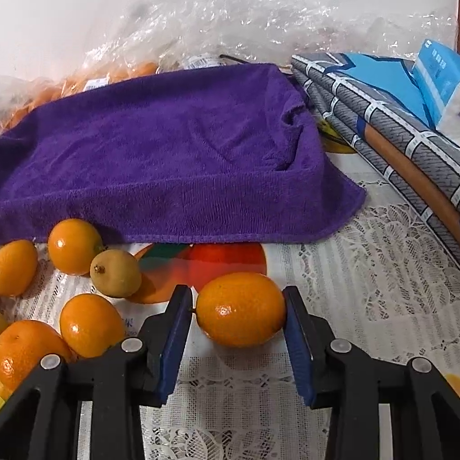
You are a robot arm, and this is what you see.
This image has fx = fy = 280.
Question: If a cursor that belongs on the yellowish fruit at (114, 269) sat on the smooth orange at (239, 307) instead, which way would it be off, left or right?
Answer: Right.

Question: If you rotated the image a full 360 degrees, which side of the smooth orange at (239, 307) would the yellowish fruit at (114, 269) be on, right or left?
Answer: Left.

